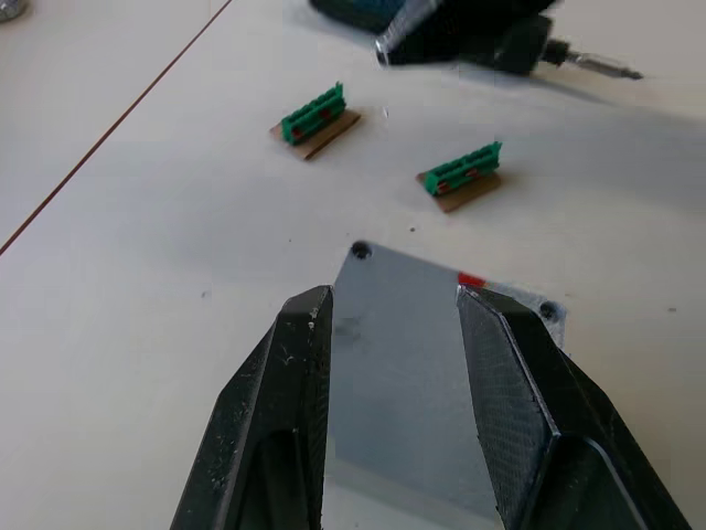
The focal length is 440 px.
distance from camera to the point at x=399, y=134 = 26.7 centimetres
the point at x=442, y=168 camera distance = 23.1 centimetres
sensor-to-point at x=292, y=30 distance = 31.6 centimetres
range the point at x=442, y=168 to the point at x=399, y=134 = 5.0 centimetres
the point at x=320, y=433 camera distance = 7.2 centimetres
